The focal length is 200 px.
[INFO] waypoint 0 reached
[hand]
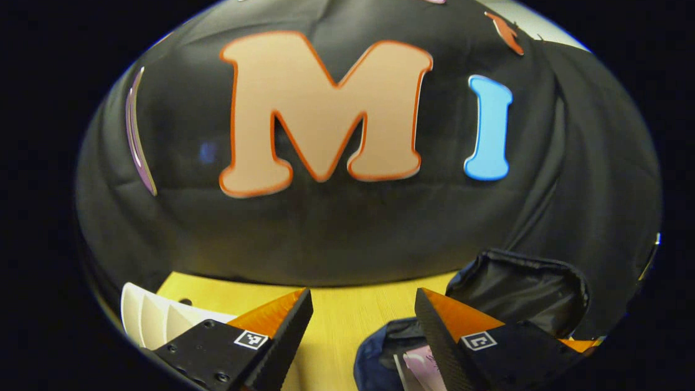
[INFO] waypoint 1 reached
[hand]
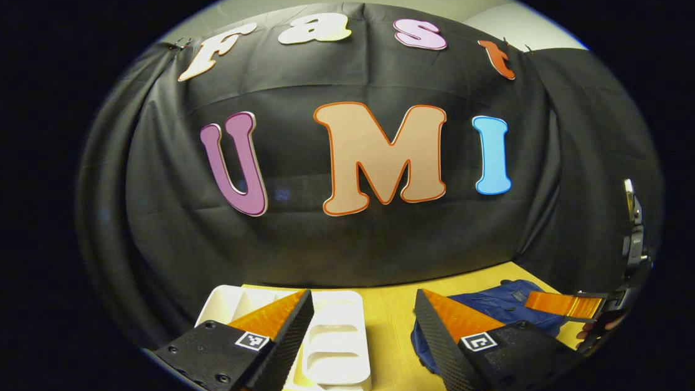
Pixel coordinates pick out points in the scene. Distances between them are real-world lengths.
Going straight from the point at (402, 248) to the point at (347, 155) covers thirty-five centimetres.
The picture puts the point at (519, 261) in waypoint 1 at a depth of sixty centimetres.
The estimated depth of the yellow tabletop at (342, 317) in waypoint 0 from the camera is thirty-nine centimetres.
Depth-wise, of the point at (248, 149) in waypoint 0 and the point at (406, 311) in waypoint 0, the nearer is the point at (248, 149) in waypoint 0.
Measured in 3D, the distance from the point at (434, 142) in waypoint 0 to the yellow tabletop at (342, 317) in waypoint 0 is forty-eight centimetres.
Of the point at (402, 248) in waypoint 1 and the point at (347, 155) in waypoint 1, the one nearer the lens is the point at (347, 155) in waypoint 1.
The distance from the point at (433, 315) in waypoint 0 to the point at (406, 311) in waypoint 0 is forty-one centimetres.
